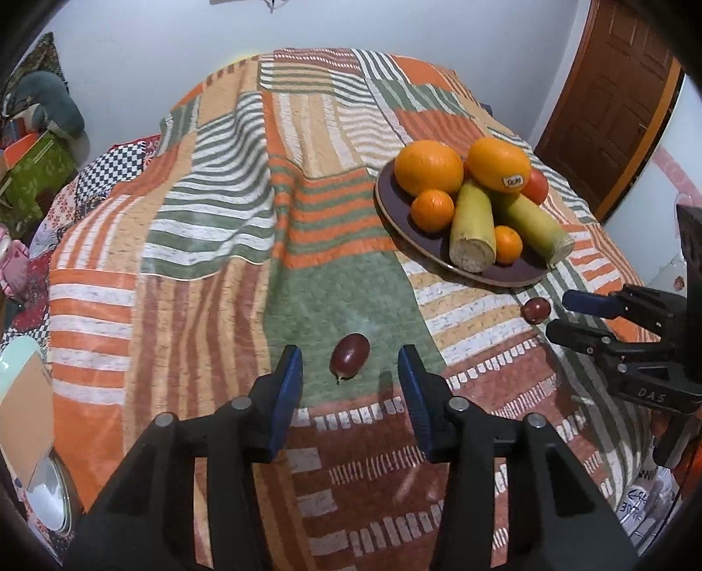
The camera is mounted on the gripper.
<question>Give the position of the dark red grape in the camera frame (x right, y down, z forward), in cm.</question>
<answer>(-0.1, 3.7, 14.7)</answer>
